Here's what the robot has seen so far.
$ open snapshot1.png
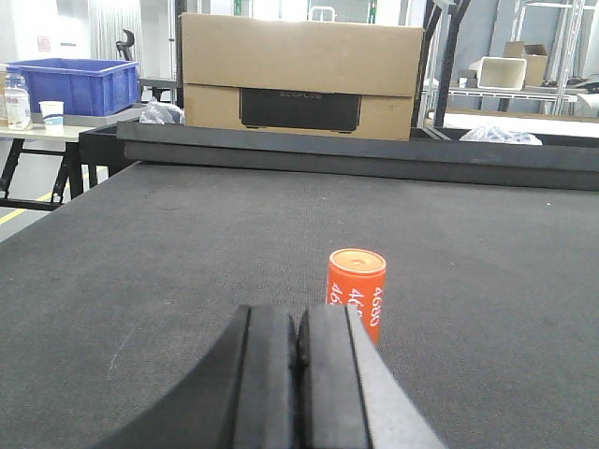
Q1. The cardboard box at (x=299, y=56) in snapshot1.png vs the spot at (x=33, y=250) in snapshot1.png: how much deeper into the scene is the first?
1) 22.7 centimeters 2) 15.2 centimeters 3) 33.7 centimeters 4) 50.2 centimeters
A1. 3

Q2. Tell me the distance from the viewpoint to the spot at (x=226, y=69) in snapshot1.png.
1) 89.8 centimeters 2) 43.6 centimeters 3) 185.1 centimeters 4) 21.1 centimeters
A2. 1

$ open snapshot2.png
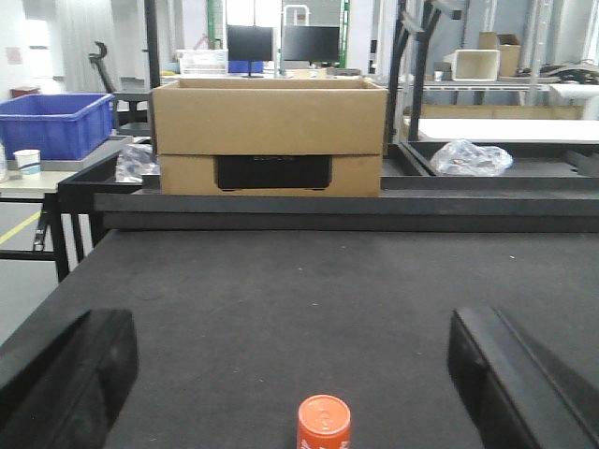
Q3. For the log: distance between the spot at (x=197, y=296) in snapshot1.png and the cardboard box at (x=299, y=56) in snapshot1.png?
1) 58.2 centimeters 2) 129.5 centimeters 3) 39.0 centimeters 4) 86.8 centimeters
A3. 1

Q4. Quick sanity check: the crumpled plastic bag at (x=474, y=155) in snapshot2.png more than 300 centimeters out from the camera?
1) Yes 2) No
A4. 2

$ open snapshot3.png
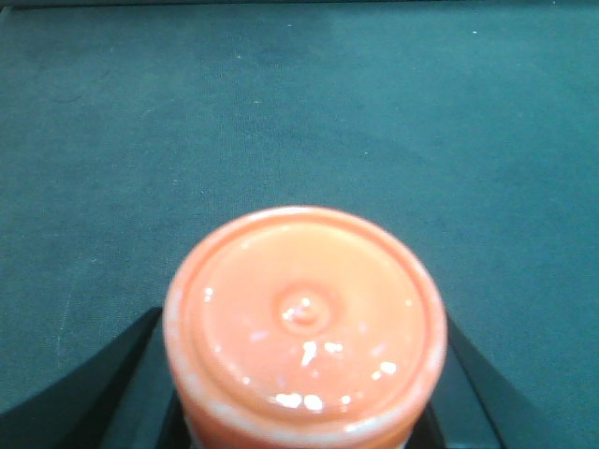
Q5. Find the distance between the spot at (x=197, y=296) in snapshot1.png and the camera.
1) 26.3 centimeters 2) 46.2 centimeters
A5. 2

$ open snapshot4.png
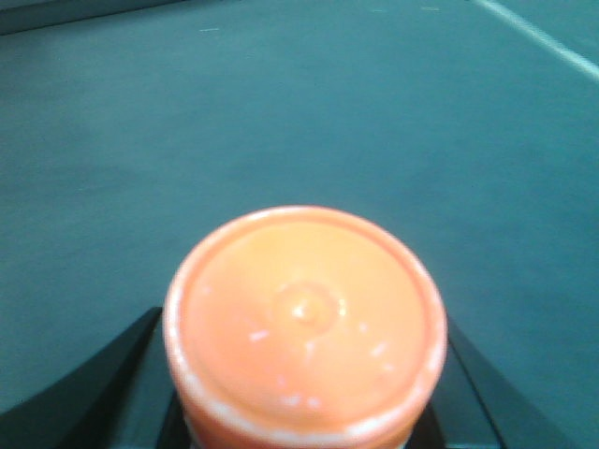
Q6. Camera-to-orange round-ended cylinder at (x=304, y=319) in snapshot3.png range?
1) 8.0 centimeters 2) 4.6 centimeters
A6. 1

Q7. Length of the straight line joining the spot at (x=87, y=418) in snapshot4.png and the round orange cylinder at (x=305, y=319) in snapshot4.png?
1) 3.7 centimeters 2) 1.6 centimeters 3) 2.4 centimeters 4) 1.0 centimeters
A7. 1

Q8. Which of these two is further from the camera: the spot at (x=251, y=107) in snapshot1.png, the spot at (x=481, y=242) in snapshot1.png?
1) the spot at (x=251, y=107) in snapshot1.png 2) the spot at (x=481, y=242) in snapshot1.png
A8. 1

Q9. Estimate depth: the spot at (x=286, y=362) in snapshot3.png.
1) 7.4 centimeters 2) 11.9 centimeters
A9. 1

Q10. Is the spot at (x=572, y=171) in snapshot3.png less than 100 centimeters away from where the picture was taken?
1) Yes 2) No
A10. 1

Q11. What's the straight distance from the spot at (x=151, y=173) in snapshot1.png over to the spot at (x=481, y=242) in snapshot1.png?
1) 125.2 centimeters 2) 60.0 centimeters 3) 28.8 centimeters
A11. 2

